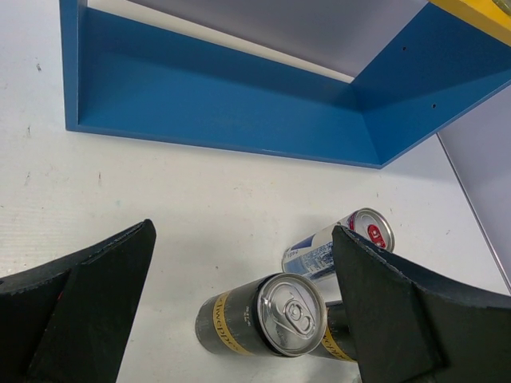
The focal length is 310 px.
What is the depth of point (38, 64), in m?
0.363
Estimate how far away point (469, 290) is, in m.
0.074
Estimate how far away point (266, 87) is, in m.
0.520
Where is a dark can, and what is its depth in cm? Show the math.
Pixel: (272, 315)
Endpoints: (261, 279), (261, 354)
Size in the image = 354 − 279 = 75 px
True size ≈ 5.0 cm
Depth = focal length × true size / size in the image = 310 × 5.0 / 75 = 20.7 cm
